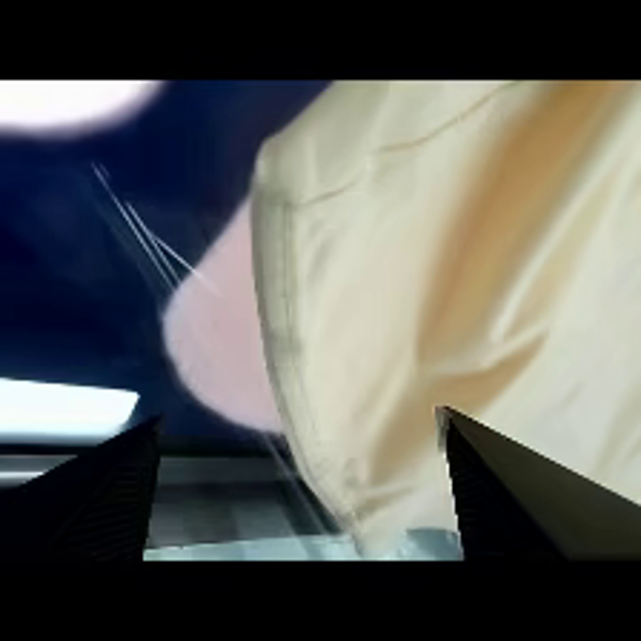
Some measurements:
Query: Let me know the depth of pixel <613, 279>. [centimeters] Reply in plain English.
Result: The camera is 26.6 cm from pixel <613, 279>.
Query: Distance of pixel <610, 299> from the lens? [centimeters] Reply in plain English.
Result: Approximately 27.6 cm.
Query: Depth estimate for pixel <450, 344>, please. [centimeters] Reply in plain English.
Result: About 24.5 cm from the camera.
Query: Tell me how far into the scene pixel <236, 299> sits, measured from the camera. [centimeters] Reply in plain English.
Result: 18.6 cm.
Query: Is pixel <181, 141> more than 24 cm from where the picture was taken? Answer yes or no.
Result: no
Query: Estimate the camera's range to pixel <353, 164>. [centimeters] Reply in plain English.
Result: I'd say 17.7 cm.
